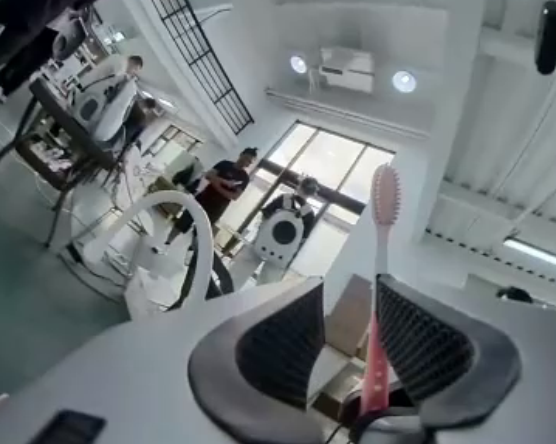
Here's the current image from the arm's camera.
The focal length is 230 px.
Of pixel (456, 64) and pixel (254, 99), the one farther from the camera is pixel (254, 99).
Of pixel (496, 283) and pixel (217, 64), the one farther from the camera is pixel (217, 64).
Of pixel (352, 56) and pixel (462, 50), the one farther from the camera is pixel (352, 56).
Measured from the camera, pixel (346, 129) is five hundred seventy-six centimetres away.
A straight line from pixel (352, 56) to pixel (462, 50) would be four hundred thirty centimetres long.
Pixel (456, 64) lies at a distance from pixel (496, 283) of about four hundred one centimetres.
